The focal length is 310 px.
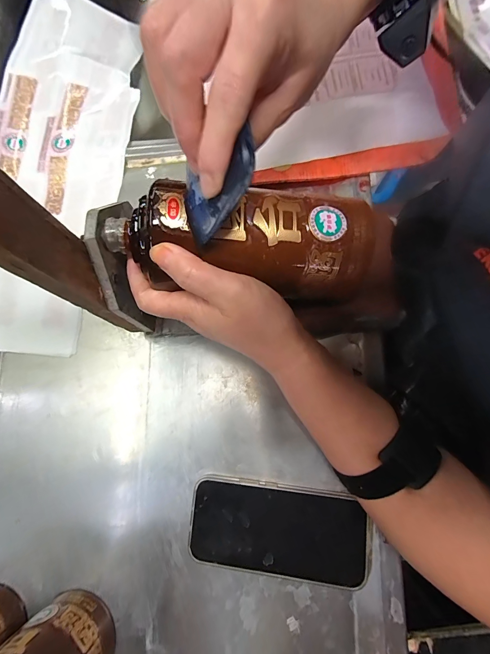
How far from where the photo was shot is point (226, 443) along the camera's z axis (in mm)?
298

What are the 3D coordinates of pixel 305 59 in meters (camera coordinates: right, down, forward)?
(0.030, -0.137, 0.174)

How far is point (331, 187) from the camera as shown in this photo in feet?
1.187

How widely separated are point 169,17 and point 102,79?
1.223 ft

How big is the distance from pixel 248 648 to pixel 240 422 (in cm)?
19.5

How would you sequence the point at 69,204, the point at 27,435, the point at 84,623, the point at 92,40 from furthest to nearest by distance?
the point at 92,40 → the point at 69,204 → the point at 27,435 → the point at 84,623

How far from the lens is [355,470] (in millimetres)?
217

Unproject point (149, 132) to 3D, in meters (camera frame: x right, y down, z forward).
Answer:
(-0.175, -0.342, 0.572)

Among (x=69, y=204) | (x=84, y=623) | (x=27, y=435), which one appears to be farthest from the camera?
(x=69, y=204)

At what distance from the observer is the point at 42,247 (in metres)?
0.180

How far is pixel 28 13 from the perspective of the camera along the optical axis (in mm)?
442

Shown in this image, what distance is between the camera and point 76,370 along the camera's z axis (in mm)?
330

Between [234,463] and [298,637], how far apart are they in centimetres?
15.4

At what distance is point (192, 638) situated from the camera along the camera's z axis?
0.254 meters

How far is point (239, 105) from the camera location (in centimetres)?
15.3

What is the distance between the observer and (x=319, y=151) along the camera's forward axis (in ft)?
1.169

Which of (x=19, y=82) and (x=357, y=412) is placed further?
(x=19, y=82)

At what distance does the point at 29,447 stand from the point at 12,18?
1.863ft

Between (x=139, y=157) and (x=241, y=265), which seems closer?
(x=241, y=265)

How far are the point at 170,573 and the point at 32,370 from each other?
0.261 m

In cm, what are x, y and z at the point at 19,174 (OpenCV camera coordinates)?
(-28.8, -18.9, 39.2)

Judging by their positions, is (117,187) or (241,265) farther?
(117,187)

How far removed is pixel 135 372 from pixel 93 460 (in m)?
0.102
